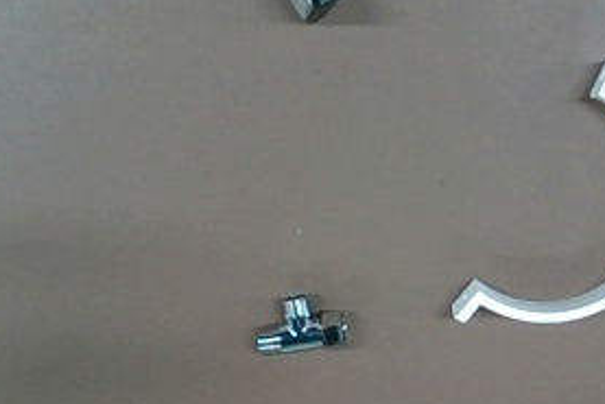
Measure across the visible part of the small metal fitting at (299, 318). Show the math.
Real size ≈ 3.7 cm
Edges: (297, 295), (302, 349)
Size in pixels = √((302 − 297)² + (349 − 295)²) = 54 px
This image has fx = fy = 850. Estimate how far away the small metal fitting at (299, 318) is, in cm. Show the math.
Depth = focal length × real size / size in pixels = 850 × 3.7 / 54 = 58.2 cm
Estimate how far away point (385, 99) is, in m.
0.553
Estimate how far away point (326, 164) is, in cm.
56.0
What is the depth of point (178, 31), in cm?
54.9
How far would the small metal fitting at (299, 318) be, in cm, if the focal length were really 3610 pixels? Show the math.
Depth = focal length × real size / size in pixels = 3610 × 3.7 / 54 = 247.4 cm
